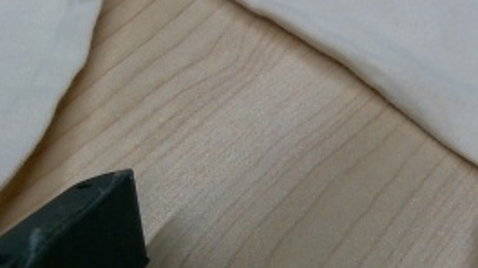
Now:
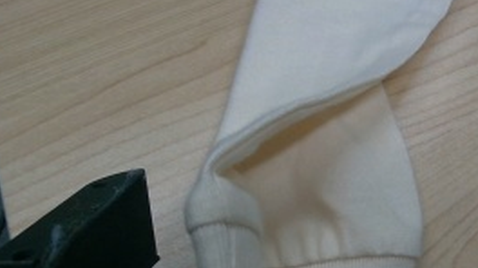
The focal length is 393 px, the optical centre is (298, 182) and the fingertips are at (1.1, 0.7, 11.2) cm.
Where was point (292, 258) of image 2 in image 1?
out of view
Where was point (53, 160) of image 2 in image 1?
out of view
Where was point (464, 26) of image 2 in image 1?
[109, 64]
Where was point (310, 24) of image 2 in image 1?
out of view
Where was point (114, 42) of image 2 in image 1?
out of view
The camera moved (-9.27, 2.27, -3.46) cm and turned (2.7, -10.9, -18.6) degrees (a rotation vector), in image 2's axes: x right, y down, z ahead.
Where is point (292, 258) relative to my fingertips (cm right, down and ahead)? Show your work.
In image 1: out of view, so can't triangulate
Depth by eye ≈ 12.1 cm
Right of the camera = (x − centre x) × depth ÷ focal length = (292 − 298) × 12.1 ÷ 393 = -0.2 cm
Down from the camera = (y − centre y) × depth ÷ focal length = (258 − 182) × 12.1 ÷ 393 = 2.3 cm
From the fingertips = (right, down, depth) − fingertips = (-0.2, 2.3, 12.1) − (1.1, 0.7, 11.2) = (-1.3, 1.6, 0.9) cm
Between the fingers? no
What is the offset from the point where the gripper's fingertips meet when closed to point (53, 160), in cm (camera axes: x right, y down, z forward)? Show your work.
In image 1: out of view, so can't triangulate
Depth by eye ≈ 14.1 cm
Right of the camera = (x − centre x) × depth ÷ focal length = (53 − 298) × 14.1 ÷ 393 = -8.8 cm
Down from the camera = (y − centre y) × depth ÷ focal length = (160 − 182) × 14.1 ÷ 393 = -0.8 cm
From the fingertips = (right, down, depth) − fingertips = (-8.8, -0.8, 14.1) − (1.1, 0.7, 11.2) = (-9.9, -1.5, 2.9) cm
Between the fingers? no
